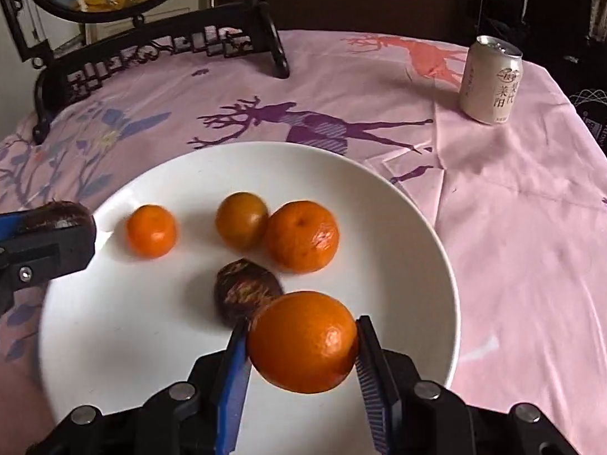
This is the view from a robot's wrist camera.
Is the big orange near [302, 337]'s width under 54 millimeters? yes
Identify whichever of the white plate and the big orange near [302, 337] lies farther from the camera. the white plate
